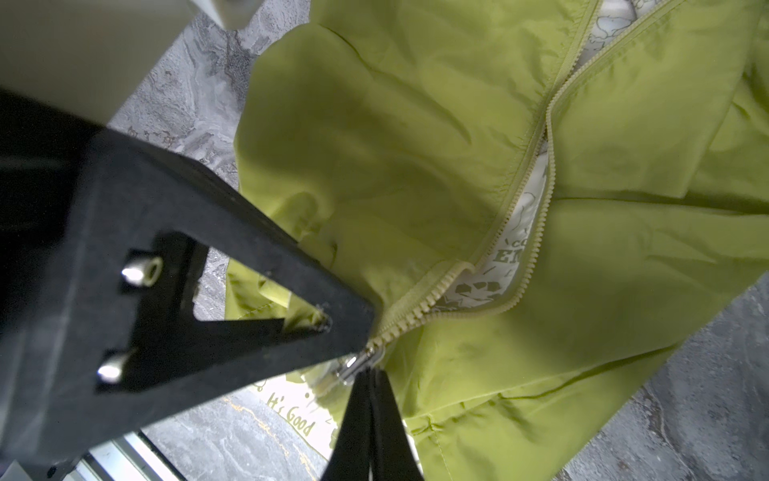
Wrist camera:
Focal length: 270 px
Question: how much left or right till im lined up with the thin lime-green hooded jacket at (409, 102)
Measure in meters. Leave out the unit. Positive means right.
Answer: 0.037

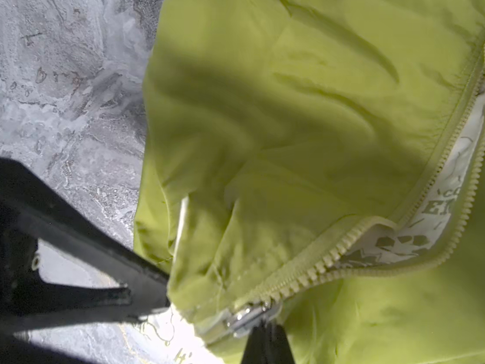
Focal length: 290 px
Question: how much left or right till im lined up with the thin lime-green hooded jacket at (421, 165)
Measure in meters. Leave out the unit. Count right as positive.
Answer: 0.113

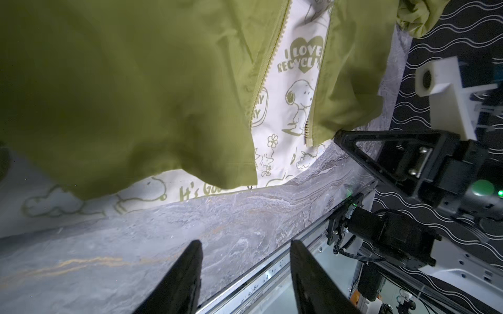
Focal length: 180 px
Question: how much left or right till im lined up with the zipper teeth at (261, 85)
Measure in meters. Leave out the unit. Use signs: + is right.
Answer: 0.014

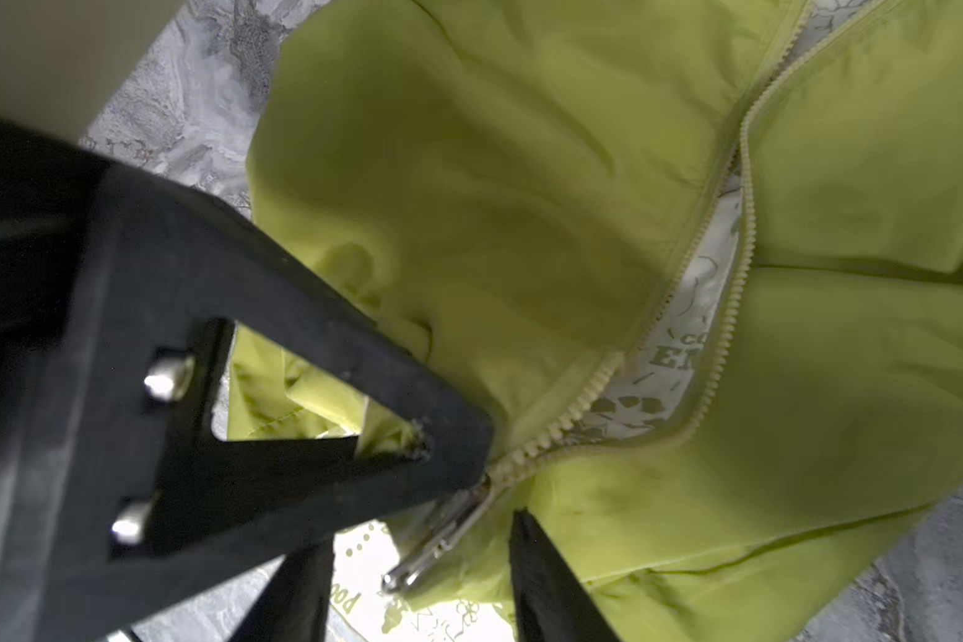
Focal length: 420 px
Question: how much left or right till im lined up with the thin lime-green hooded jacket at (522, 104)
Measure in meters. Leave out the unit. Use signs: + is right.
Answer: 0.060

